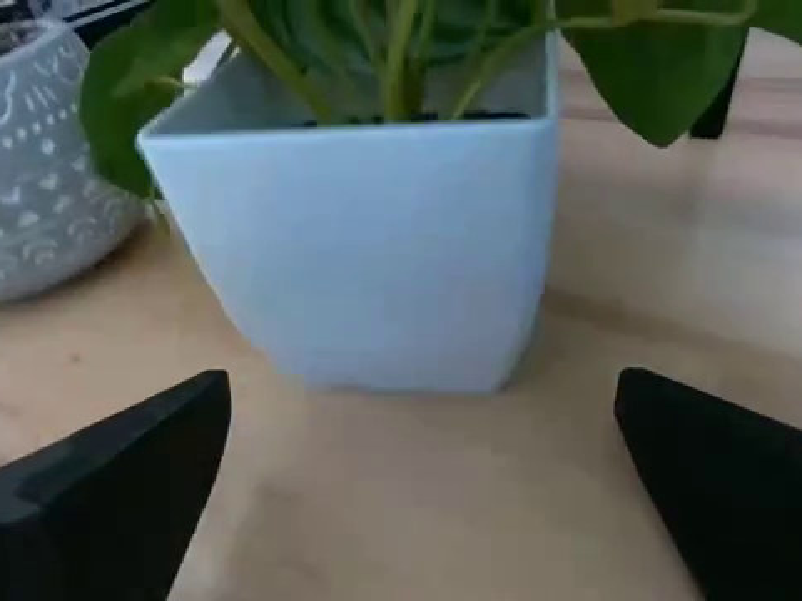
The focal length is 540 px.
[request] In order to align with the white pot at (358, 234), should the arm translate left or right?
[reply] Easy: left.
